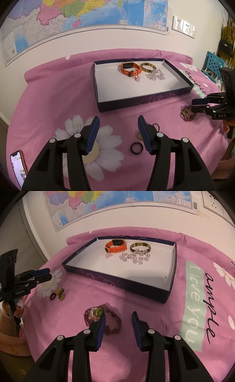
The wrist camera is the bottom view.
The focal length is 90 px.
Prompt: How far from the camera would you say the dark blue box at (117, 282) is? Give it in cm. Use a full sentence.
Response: The dark blue box at (117, 282) is at a depth of 15.2 centimetres.

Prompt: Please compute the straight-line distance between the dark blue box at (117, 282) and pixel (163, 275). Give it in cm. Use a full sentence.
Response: Going straight from the dark blue box at (117, 282) to pixel (163, 275) covers 9.4 centimetres.

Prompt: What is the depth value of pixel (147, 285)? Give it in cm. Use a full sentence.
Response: The image puts pixel (147, 285) at a depth of 11.9 centimetres.

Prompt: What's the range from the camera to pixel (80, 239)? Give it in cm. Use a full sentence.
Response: From where the picture was taken, pixel (80, 239) is about 44.5 centimetres away.

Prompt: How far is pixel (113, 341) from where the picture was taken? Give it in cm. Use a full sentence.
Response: Pixel (113, 341) is at a depth of 11.3 centimetres.

